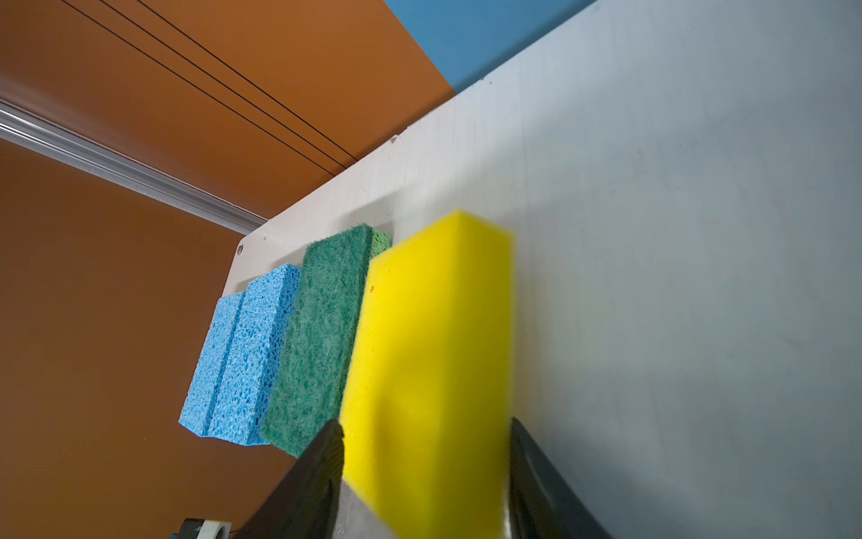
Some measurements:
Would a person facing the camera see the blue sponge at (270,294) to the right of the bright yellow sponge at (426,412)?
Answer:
yes
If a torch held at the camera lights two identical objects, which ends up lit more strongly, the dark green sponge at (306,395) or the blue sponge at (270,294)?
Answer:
the dark green sponge
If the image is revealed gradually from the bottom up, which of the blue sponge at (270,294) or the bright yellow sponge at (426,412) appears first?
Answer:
the bright yellow sponge
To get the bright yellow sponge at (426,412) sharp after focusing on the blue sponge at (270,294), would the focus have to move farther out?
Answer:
no
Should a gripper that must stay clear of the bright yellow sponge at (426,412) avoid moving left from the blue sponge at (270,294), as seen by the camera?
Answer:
no
